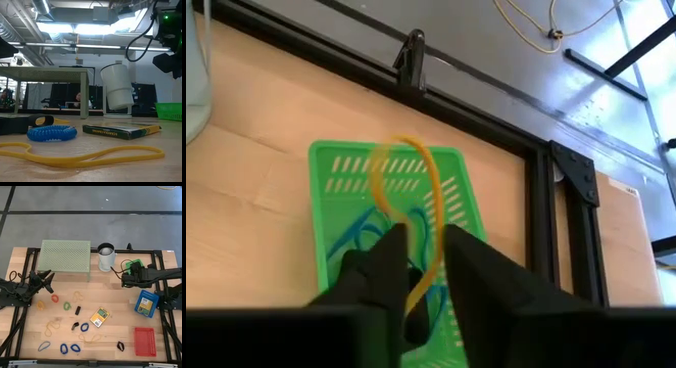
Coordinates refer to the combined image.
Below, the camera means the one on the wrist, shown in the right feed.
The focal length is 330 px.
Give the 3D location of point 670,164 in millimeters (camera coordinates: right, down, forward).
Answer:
(1581, -126, 2362)

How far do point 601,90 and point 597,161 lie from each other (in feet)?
2.241

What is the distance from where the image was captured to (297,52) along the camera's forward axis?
0.948ft

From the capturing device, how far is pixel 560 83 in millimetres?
2192

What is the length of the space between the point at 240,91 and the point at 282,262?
142mm

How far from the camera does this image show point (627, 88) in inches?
100.91

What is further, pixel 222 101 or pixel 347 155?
pixel 222 101

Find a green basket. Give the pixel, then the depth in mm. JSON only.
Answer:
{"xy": [340, 176], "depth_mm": 230}

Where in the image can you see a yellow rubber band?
(427, 189)

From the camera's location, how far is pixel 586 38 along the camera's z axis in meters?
2.615

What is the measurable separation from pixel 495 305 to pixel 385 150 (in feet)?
0.545

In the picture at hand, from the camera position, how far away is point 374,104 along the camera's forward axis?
1.015 ft

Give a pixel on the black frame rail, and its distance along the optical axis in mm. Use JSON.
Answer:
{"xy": [480, 115], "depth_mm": 343}

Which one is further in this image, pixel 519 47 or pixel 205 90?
pixel 519 47

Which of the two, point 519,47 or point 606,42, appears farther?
point 606,42

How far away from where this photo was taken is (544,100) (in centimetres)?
202.2

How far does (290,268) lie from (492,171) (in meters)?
0.214

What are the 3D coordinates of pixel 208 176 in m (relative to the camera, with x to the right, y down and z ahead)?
(-0.153, -0.005, 0.213)

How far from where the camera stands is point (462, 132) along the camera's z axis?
348 millimetres

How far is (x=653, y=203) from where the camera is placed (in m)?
2.065
